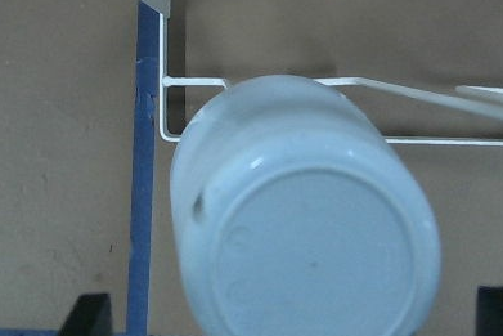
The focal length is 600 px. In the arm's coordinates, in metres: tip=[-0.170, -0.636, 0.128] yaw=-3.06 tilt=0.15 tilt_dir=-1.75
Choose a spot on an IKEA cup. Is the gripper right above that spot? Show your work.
IKEA cup: at (306, 274)
Where the gripper would land: (289, 303)
Offset right in the image: about 0.000 m
Offset up in the image: about 0.017 m
Image right, in the arm's axes = (cos(yaw), sin(yaw)) = (cos(-3.06), sin(-3.06)) = (-0.997, -0.082)
Image up, in the arm's axes = (-sin(yaw), cos(yaw)) = (0.082, -0.997)
Move = offset right * image right + offset up * image up = 0.000 * (-0.997, -0.082) + 0.017 * (0.082, -0.997) = (0.001, -0.017) m
Goal = tip + move = (-0.170, -0.636) + (0.001, -0.017) = (-0.169, -0.653) m
Distance to move = sqrt(0.001^2 + (-0.017)^2) = 0.017 m
Lined up (within 0.02 m)? 0.017 < 0.02, so yes
